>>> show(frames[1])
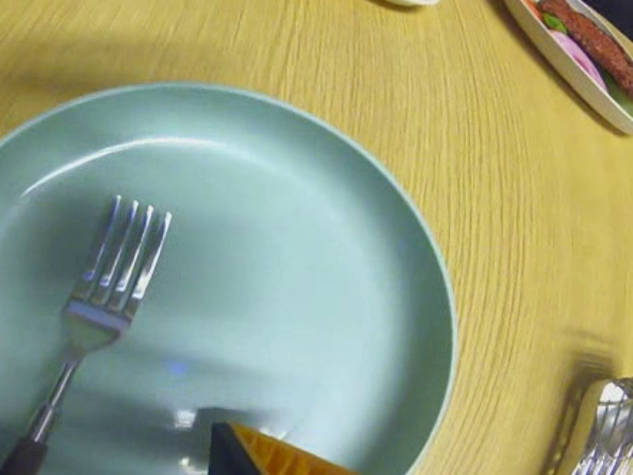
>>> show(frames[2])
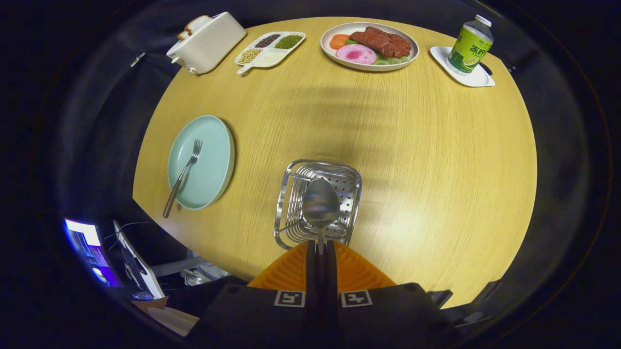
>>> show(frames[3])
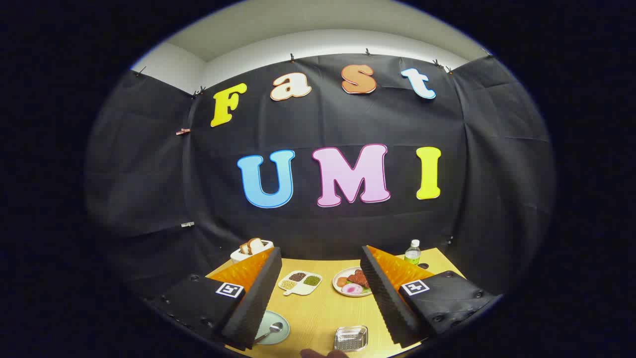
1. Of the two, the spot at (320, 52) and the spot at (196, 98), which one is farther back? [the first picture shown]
the spot at (320, 52)
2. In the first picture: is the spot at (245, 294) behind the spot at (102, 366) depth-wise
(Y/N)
Y
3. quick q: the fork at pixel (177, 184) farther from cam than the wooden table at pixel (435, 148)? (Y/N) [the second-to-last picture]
Y
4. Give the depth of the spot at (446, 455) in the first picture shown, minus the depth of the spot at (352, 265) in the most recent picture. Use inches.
-18.7 inches
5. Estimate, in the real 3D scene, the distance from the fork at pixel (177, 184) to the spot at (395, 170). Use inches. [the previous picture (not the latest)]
roughly 16.2 inches
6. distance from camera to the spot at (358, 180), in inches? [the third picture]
roughly 29.3 inches
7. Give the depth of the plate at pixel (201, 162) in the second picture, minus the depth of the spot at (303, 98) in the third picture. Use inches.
-16.4 inches
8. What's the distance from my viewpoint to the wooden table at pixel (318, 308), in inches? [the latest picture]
roughly 15.6 inches
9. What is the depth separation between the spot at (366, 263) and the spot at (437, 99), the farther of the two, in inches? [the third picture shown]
roughly 21.4 inches
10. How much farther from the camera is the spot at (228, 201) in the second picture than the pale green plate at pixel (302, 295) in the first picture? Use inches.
4.8 inches
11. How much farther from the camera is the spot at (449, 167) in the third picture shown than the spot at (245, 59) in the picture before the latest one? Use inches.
13.7 inches
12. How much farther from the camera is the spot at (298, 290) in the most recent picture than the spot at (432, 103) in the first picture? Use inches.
9.4 inches
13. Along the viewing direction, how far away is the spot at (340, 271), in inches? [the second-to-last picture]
roughly 3.7 inches
